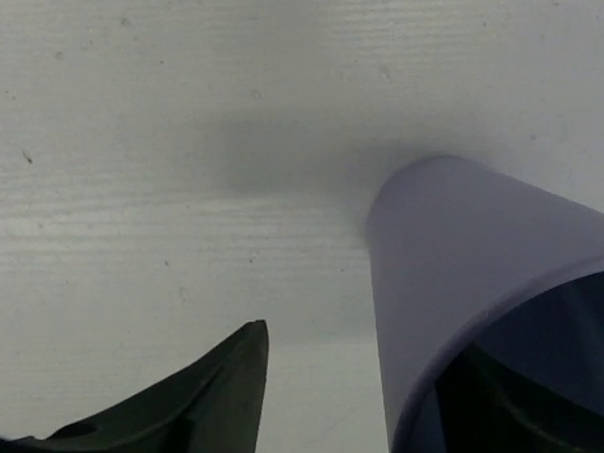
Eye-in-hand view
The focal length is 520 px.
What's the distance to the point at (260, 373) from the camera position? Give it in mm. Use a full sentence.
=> The camera sees the point at (260, 373) at a depth of 129 mm.
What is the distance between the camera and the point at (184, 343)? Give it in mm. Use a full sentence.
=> In this image, the depth of the point at (184, 343) is roughly 235 mm.
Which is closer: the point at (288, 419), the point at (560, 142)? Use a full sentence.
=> For the point at (288, 419) versus the point at (560, 142), closer to the camera is the point at (560, 142).
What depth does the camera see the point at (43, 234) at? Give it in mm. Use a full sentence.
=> The camera depth at the point at (43, 234) is 212 mm.
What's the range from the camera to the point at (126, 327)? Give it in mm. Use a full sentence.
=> In camera coordinates, the point at (126, 327) has a depth of 230 mm.
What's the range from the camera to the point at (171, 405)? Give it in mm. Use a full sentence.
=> The camera is separated from the point at (171, 405) by 78 mm.
